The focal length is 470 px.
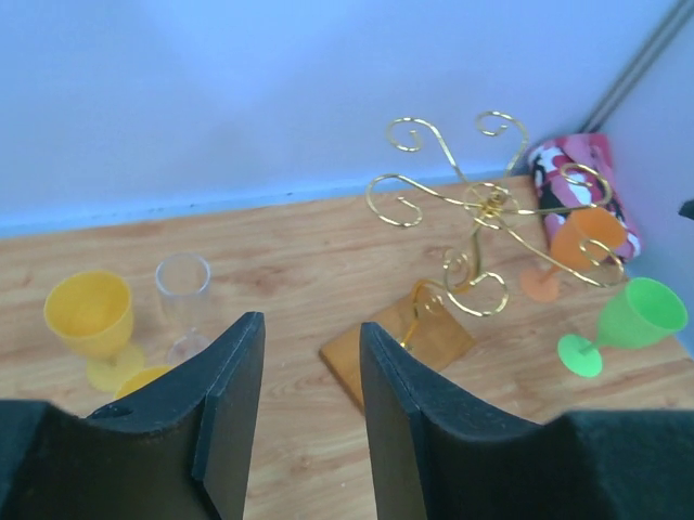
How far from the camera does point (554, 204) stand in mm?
929

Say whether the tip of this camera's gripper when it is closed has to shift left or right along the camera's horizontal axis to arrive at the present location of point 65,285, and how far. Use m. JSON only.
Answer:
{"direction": "left", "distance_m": 0.289}

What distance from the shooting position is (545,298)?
2.722ft

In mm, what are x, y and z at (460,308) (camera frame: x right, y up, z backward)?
(178, -77, -759)

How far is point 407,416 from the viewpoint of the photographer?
7.3cm

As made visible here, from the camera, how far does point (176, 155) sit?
701mm

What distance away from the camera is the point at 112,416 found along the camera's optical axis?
0.07m

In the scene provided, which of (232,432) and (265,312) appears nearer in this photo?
(232,432)

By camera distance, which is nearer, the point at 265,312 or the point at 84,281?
the point at 84,281

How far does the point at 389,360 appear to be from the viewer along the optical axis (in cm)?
10.4

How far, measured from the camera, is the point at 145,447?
0.05 metres

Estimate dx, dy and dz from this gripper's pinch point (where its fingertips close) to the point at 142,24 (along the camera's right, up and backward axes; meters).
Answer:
(-0.227, 0.296, -0.381)

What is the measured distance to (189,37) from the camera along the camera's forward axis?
0.56 meters

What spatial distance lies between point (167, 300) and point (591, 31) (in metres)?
0.79

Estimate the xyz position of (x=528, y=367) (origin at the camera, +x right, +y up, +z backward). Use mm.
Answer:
(278, -166, -739)

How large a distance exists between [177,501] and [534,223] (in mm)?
963

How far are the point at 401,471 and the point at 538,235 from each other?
91.8 centimetres

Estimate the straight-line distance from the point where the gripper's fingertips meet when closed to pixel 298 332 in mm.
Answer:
547

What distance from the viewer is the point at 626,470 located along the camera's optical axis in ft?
0.11

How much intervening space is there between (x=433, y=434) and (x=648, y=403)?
0.85 metres

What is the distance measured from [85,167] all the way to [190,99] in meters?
0.19

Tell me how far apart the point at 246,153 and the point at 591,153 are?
68.2 centimetres

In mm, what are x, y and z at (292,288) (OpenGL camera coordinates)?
(-87, -45, -725)

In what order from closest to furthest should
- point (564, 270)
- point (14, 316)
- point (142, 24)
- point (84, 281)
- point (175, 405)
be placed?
point (175, 405)
point (84, 281)
point (142, 24)
point (14, 316)
point (564, 270)

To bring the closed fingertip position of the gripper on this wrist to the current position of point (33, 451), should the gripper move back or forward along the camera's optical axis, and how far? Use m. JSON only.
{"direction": "back", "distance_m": 0.117}

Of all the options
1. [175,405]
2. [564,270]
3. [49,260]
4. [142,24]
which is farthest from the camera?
[564,270]
